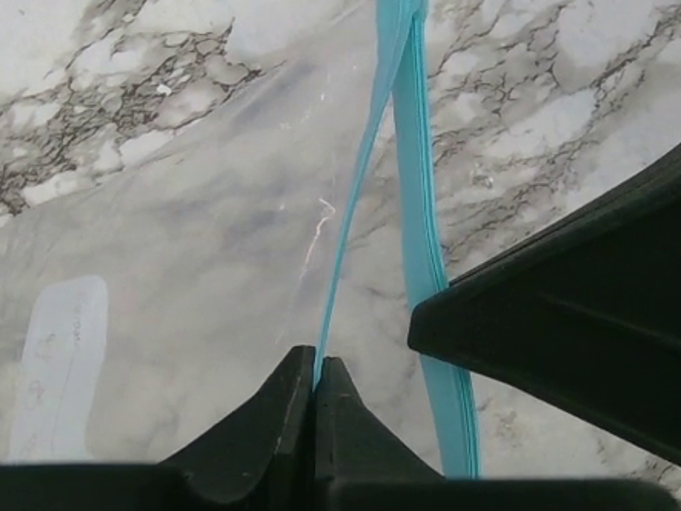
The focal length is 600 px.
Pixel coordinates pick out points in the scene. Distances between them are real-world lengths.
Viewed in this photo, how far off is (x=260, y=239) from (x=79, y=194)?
10.6cm

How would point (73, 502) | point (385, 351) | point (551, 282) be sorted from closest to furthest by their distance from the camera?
point (73, 502) < point (551, 282) < point (385, 351)

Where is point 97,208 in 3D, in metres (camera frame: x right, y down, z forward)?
(-0.138, -0.026, 0.343)

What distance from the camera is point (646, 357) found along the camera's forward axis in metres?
0.128

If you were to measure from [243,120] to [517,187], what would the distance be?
163 mm

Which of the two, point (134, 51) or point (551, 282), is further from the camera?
point (134, 51)

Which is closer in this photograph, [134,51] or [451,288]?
[451,288]

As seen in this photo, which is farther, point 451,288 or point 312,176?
point 312,176

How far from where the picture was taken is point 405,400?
1.109 ft

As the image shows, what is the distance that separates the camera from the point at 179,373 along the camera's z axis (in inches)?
13.16

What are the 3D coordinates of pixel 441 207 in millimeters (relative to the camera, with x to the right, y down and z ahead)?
(59, -28, 352)

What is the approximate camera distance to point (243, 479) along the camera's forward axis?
0.235 feet

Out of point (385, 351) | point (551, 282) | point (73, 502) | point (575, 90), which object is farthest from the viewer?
point (575, 90)

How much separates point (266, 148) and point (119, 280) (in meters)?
0.112

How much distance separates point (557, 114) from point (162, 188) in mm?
235

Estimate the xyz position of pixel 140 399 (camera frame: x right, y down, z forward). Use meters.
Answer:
(-0.112, 0.080, 0.331)

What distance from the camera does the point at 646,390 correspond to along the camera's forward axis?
0.128 metres

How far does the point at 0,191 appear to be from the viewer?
1.121ft

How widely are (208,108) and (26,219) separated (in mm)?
120

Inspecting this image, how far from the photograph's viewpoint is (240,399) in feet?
1.096

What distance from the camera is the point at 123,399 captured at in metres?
0.331

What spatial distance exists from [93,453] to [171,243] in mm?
124

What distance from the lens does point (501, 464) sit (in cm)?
33.6
